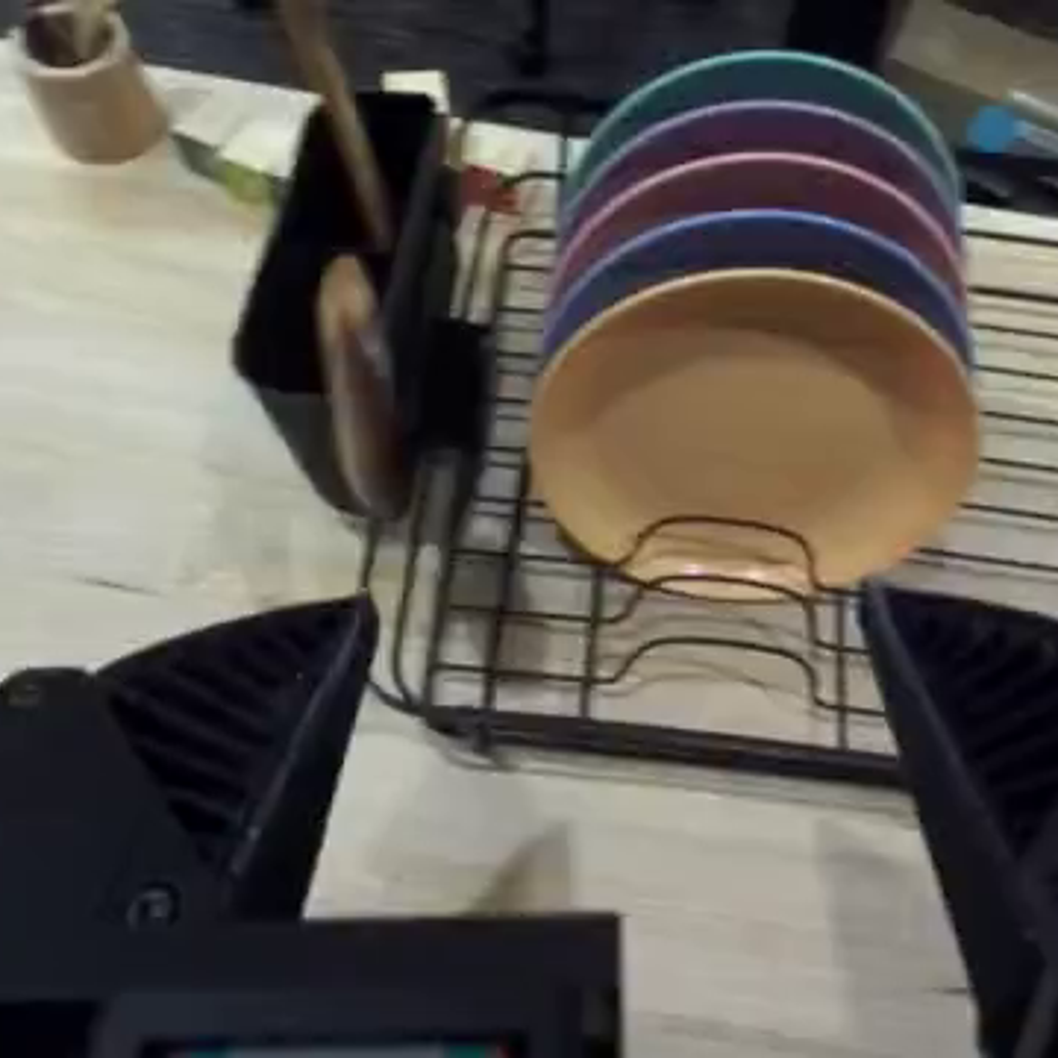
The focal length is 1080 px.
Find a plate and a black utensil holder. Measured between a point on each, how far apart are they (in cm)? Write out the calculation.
Plate: at (750, 407), depth ~ 42.9 cm
Black utensil holder: at (318, 233), depth ~ 45.2 cm
Gap in the image plane ~ 19.4 cm
Depth gap = 45.2 - 42.9 = 2.3 cm
Straight-line distance = sqrt(gap in the image plane**2 + depth gap**2) = sqrt(19.4**2 + 2.3**2) = 19.5 cm
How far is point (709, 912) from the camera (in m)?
0.432
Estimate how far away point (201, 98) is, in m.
0.615
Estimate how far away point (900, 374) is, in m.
0.409
